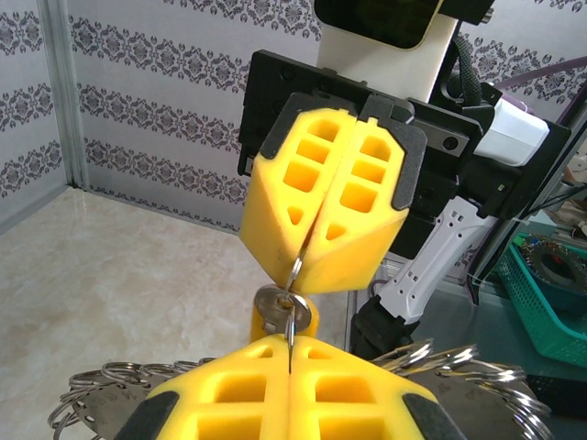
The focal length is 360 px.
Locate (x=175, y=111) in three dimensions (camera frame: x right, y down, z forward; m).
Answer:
(-0.248, -0.248, 0.798)

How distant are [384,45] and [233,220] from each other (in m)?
0.812

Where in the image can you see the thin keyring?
(294,271)

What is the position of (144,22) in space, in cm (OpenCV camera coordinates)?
(-28.3, -39.7, 70.7)

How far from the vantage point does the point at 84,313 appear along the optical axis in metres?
0.605

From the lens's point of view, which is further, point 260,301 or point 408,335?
point 408,335

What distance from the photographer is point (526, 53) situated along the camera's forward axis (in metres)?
0.616

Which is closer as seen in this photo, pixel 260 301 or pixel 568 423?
pixel 260 301

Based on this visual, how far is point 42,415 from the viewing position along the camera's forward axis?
1.541ft

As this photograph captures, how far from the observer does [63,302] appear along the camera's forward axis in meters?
0.614

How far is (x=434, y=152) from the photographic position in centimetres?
15.9

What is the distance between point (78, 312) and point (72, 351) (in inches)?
3.05

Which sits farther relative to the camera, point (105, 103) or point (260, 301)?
point (105, 103)

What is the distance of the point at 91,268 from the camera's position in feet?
2.254

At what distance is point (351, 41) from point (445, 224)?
40.0 cm

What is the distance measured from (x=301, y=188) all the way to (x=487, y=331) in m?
0.802

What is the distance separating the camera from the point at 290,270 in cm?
10.0

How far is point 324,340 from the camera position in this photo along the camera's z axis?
0.662 meters
